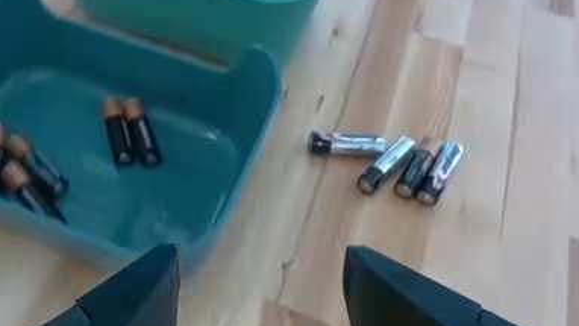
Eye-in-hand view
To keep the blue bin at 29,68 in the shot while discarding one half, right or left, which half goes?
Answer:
right
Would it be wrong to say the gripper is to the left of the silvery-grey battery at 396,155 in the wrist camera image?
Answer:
no
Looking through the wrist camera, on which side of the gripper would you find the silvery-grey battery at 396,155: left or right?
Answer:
right
